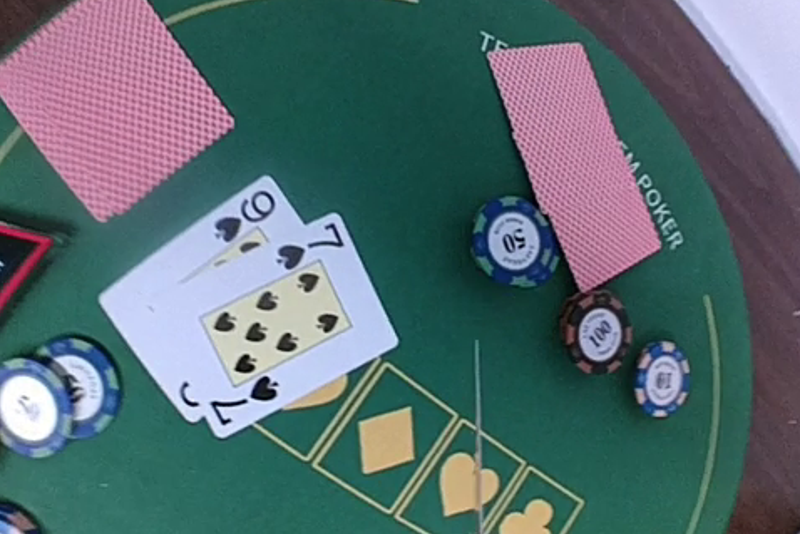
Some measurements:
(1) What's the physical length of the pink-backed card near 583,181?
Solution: 12.9 cm.
